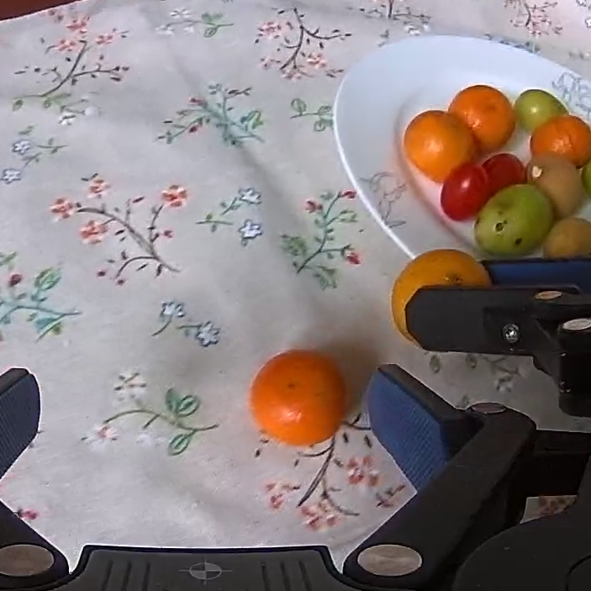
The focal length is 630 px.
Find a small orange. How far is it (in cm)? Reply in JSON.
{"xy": [297, 398], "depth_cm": 17.7}
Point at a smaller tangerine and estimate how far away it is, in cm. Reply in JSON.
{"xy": [567, 136], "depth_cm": 25.8}
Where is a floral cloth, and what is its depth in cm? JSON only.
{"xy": [110, 197], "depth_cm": 25.5}
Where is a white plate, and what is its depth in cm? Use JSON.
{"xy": [414, 76], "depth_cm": 31.0}
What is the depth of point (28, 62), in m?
0.311
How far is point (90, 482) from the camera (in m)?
0.178
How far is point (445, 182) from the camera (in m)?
0.244
